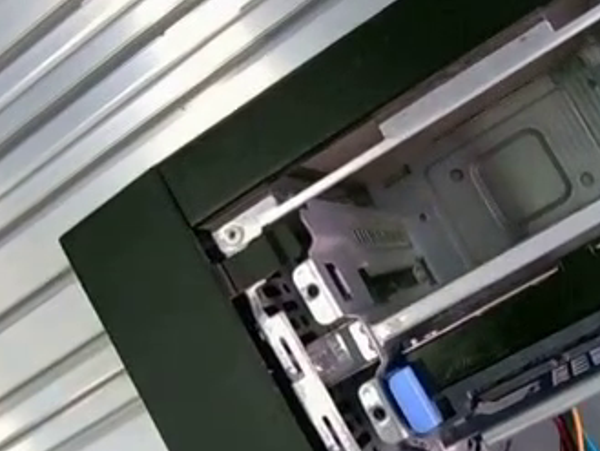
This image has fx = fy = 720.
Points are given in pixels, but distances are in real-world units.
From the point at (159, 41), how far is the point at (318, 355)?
248 millimetres
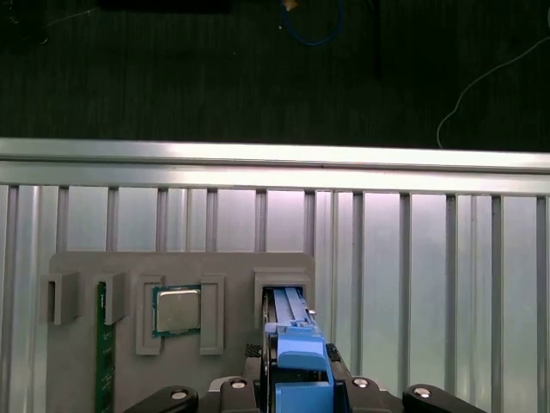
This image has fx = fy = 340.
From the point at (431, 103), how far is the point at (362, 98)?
237 millimetres
